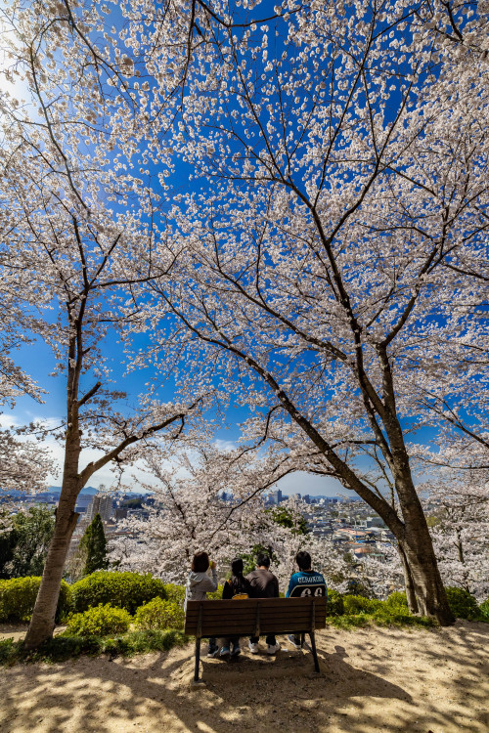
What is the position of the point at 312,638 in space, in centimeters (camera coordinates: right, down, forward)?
(78, 314, 364)

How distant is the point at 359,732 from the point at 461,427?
718cm

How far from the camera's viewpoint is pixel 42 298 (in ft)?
21.0

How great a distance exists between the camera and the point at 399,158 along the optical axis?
18.8 ft

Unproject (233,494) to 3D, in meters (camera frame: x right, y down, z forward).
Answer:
(-0.32, 3.64, 9.02)

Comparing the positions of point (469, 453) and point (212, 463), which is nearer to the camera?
point (212, 463)

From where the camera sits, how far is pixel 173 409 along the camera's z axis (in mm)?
7207

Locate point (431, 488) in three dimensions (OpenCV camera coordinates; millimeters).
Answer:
(6533, 4247, 11031)

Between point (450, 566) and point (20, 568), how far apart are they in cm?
2445

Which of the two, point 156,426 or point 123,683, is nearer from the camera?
point 123,683

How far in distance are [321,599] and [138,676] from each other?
90.9 inches

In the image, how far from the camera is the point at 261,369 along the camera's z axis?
6938 millimetres

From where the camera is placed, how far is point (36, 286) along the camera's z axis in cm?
616

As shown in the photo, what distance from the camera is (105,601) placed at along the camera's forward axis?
8.23m

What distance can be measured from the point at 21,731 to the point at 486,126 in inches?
352

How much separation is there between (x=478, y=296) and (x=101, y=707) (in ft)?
27.8

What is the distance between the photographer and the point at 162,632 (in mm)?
4691

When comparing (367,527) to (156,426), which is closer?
(156,426)

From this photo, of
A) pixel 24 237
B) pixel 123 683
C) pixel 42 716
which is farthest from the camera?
pixel 24 237

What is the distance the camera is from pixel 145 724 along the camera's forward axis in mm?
2789

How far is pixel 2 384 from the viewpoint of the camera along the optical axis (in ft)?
24.3

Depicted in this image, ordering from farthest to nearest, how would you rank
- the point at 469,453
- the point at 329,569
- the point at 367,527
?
the point at 367,527 → the point at 329,569 → the point at 469,453

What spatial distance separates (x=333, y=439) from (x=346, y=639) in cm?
413
